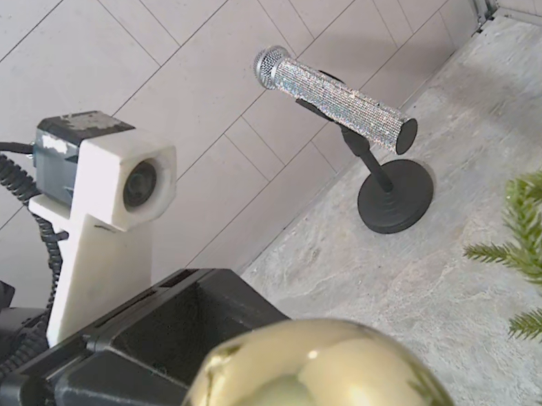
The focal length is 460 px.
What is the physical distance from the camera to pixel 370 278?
2.061ft

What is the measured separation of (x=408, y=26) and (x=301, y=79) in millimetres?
329

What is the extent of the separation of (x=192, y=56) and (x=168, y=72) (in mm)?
39

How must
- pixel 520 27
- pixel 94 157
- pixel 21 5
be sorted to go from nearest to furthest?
1. pixel 94 157
2. pixel 21 5
3. pixel 520 27

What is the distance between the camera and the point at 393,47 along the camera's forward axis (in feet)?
2.47

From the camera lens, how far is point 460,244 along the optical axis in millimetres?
569

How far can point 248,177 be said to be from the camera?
0.78 meters

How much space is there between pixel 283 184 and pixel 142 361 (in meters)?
0.62

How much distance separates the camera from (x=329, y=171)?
0.82m

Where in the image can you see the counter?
(466, 237)

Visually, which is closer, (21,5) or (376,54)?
(21,5)

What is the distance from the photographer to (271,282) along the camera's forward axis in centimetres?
74.0

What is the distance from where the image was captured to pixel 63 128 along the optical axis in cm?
19.4

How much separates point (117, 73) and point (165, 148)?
48.2 centimetres

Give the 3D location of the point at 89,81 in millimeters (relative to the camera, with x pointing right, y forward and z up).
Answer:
(-233, 627, 151)

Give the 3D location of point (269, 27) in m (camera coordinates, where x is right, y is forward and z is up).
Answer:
(0.001, 0.671, 0.242)

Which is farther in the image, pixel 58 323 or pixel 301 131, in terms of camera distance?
pixel 301 131

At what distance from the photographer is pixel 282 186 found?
2.653 ft
